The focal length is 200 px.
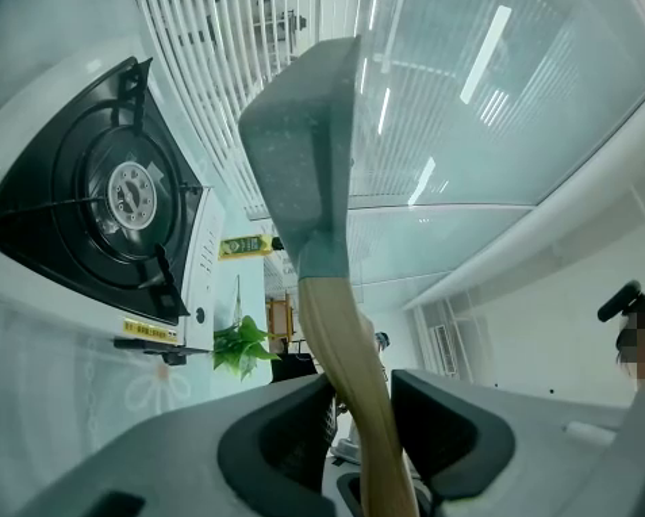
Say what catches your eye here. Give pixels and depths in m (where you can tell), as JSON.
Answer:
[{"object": "burner", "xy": [131, 188]}, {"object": "wooden handle", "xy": [334, 324], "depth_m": 0.085}]

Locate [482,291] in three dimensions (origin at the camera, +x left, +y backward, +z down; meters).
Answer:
(-2.373, -2.458, 0.479)

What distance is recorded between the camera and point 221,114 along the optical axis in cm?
44.6

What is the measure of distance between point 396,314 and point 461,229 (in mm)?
3033

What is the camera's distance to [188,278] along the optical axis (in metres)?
0.249

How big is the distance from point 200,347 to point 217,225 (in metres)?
0.196

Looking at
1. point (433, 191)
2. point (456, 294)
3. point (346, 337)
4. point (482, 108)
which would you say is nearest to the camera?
point (346, 337)

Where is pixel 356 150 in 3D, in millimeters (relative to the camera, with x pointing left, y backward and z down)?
(-94, -590, -332)

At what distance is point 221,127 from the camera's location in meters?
0.476

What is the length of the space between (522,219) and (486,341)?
2.389 metres

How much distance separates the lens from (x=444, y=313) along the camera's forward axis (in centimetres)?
317.3

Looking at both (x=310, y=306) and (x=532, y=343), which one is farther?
(x=532, y=343)

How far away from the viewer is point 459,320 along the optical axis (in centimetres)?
292.9

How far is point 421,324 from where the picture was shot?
333.0 cm

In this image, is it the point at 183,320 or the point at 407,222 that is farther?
the point at 407,222

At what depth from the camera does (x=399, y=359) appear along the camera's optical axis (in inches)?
132.89

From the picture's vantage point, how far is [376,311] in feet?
12.148

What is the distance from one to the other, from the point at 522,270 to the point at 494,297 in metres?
0.607
